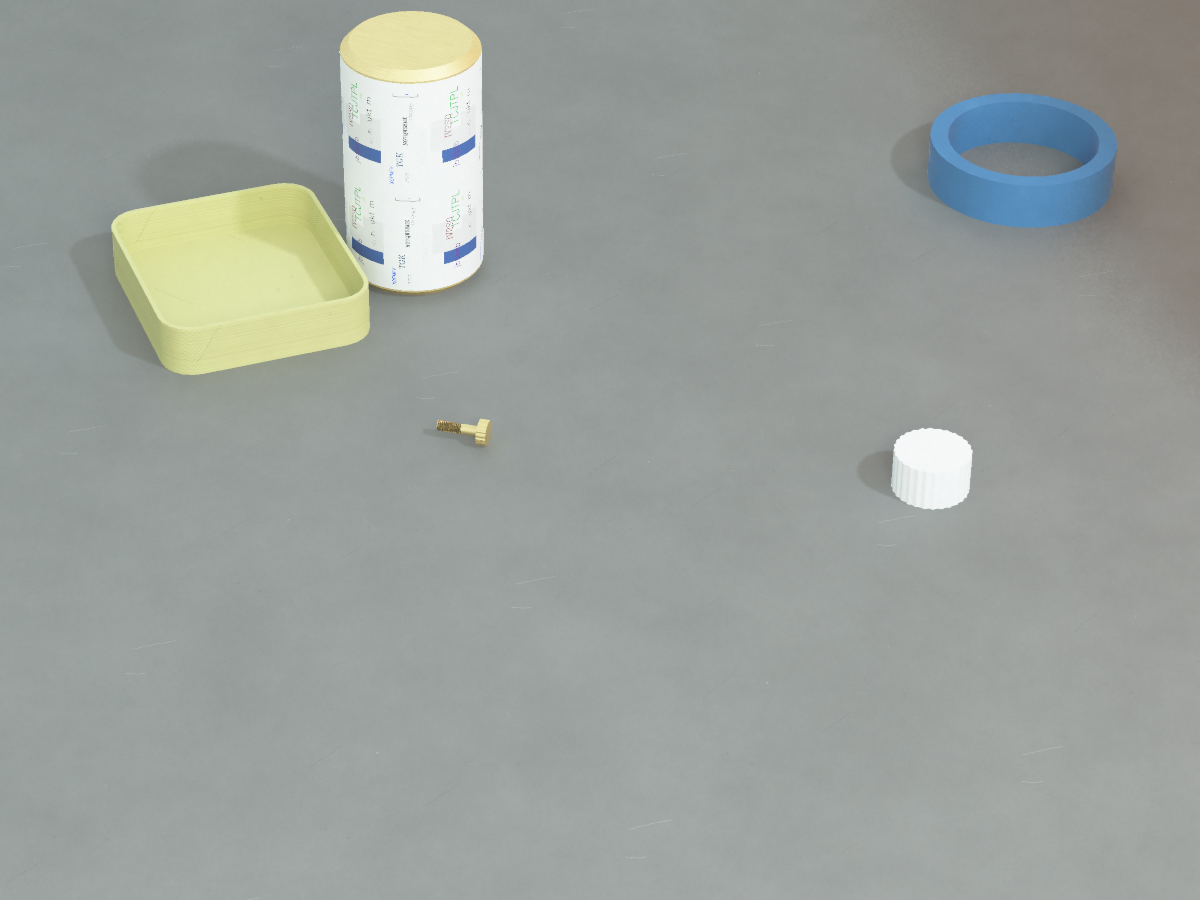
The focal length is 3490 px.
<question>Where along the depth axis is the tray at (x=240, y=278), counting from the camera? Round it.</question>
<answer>Its depth is about 1.7 meters.</answer>
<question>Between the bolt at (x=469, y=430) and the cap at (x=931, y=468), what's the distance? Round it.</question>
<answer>0.2 meters or so.</answer>
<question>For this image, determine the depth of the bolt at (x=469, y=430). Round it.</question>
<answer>That's 1.6 meters.</answer>
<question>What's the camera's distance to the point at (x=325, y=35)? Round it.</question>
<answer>Looks like 1.9 meters.</answer>
